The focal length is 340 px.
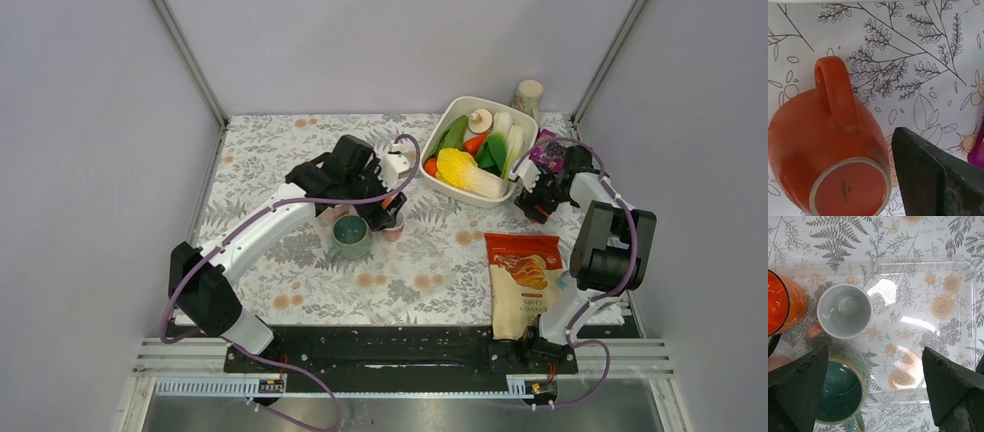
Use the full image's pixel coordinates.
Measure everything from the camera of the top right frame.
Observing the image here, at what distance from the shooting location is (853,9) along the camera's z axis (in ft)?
0.576

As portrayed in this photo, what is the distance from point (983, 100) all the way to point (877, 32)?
0.091 meters

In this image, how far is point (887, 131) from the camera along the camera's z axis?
212 millimetres

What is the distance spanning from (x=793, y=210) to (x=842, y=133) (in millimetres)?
85

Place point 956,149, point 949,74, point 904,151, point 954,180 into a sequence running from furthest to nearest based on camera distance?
point 956,149
point 949,74
point 904,151
point 954,180

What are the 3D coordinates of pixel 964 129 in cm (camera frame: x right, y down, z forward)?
(5.7, 1.4, 23.5)

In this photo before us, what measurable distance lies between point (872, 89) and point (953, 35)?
0.058 meters

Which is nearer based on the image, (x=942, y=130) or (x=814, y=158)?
(x=814, y=158)

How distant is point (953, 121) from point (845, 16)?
10.2 cm

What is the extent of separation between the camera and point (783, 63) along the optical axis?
6.73 inches

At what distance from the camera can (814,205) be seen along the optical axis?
14.2cm

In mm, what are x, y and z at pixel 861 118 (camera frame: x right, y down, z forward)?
(-8, 5, 161)

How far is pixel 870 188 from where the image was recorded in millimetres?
152

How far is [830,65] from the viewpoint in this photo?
15.4 cm

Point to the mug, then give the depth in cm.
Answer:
(829,163), 14.0 cm

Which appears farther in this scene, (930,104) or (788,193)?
(930,104)

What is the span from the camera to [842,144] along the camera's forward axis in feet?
0.477

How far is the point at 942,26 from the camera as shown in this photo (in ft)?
0.658
